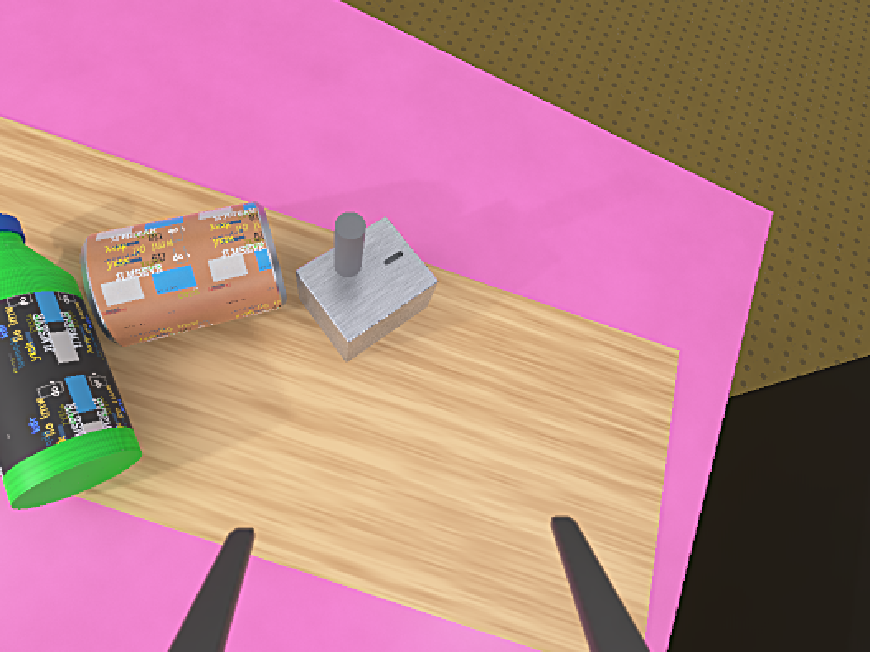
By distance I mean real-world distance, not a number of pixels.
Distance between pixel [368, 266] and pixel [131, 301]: 14.5cm
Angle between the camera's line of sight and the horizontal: 69°
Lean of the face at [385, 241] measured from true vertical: 90°
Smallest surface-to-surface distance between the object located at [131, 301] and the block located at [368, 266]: 0.9cm
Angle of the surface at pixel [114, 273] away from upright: 79°
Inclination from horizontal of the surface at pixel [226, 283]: 44°
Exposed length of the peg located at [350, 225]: 5.5cm
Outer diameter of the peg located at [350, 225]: 1.8cm
